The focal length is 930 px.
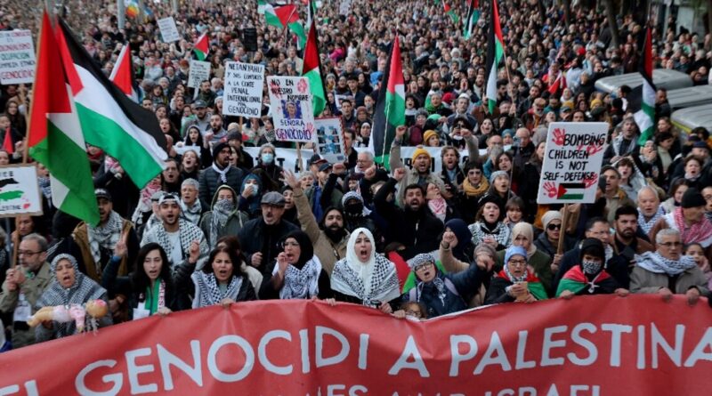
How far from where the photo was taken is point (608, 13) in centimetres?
2412

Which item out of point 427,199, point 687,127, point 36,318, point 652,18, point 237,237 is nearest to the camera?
point 36,318

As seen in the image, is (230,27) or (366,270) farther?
(230,27)

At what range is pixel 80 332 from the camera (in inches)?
198

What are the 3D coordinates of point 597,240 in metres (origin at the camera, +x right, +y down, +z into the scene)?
(1.56, 0.28, 6.03)

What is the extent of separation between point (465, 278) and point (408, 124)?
7208 mm

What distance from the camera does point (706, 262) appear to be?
6.15 metres

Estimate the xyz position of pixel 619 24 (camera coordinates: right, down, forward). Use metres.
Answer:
(8.24, -5.42, 29.16)

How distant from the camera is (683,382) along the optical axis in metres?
5.14

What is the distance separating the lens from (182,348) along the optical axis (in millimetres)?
5074

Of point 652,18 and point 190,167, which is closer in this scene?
point 190,167

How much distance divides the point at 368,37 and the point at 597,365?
22.9 metres

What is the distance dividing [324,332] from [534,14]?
98.3 ft

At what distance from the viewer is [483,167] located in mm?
9750

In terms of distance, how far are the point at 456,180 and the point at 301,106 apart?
1.76 m

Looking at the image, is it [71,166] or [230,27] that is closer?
[71,166]

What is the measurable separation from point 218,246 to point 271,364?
106 centimetres

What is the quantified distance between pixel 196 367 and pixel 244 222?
2.57 meters

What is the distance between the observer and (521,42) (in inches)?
1022

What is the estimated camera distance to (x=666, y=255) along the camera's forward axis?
600 centimetres

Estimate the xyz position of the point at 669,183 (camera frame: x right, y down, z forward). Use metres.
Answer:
(3.11, -0.14, 9.27)

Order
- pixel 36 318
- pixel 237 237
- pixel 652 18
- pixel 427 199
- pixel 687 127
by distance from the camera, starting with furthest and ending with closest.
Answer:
pixel 652 18
pixel 687 127
pixel 427 199
pixel 237 237
pixel 36 318

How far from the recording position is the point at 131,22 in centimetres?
3216
